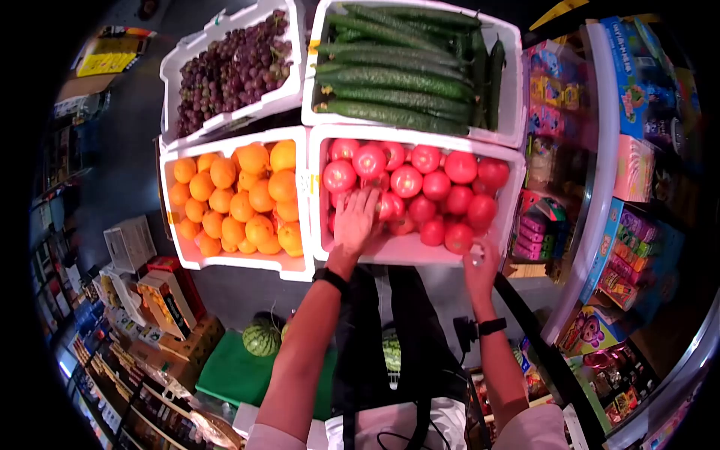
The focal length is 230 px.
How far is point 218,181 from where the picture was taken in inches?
17.95

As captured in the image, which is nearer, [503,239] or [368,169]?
[368,169]

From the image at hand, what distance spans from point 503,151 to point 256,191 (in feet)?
1.854

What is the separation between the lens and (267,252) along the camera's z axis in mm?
609

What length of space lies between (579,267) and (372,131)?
453 mm

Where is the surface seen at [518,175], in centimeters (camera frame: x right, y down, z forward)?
(30.1, -13.2, 44.1)

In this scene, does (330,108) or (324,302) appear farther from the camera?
(330,108)

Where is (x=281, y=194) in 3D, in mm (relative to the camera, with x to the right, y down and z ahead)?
(-223, -88, 463)

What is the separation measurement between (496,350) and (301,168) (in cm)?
51.6

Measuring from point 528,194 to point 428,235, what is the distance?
27.2cm

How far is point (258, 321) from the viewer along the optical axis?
3.740 feet

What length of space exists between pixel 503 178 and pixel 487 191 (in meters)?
0.056

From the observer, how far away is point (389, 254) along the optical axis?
0.537m

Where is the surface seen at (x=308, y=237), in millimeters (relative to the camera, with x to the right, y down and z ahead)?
(-169, 6, 504)

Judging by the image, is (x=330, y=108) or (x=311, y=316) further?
(x=330, y=108)

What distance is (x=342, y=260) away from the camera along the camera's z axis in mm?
401

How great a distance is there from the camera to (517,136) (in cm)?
42.8

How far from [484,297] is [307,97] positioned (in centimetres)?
53.0

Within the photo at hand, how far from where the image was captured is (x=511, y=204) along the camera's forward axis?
47.3cm

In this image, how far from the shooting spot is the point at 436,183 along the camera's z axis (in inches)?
19.94

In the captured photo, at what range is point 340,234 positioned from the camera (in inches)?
17.00
